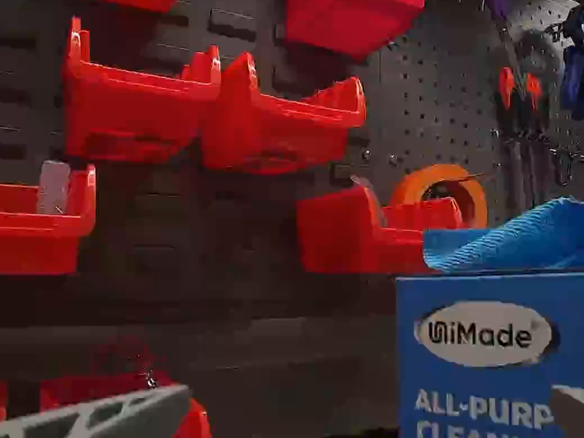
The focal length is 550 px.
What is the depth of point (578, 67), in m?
0.801
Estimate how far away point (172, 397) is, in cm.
10.2
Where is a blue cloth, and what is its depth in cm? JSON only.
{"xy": [566, 231], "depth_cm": 27.2}
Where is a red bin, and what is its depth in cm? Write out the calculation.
Position in the image: (121, 115)
Edge pixels: (63, 84), (204, 113)
Span in pixels = √((204 − 63)² + (113 − 84)²) = 144 px
Actual span ≈ 9.8 cm
Depth = focal length × actual span ÷ span in pixels = 550 × 9.8 ÷ 144 = 37.4 cm
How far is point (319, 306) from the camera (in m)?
0.603
